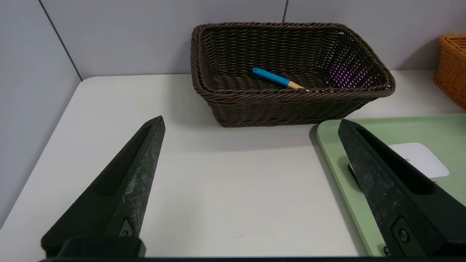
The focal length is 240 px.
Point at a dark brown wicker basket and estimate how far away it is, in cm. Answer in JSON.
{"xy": [291, 105], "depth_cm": 34.5}
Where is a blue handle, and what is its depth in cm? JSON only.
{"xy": [278, 78], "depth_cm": 44.8}
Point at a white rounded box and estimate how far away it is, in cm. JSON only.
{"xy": [422, 158], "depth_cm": 33.0}
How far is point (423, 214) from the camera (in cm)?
6.7
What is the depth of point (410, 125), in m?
0.417
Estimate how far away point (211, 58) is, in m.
0.441
